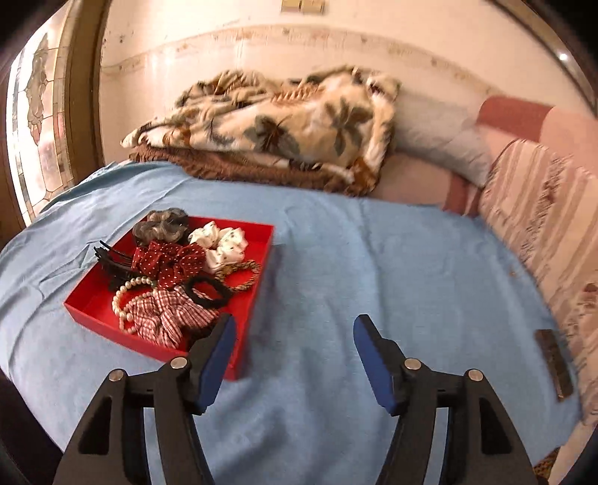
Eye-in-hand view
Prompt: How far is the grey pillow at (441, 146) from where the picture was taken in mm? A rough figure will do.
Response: 490

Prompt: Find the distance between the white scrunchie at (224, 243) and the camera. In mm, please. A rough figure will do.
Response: 310

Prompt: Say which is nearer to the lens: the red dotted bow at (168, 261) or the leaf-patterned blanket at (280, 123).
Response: red dotted bow

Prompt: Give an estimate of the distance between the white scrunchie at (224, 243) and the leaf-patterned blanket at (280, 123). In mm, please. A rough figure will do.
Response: 364

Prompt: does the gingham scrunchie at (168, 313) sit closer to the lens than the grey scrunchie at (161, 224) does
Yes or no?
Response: Yes.

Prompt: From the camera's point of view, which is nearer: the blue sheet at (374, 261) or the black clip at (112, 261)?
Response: black clip

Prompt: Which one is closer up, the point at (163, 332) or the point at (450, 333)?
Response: point at (163, 332)

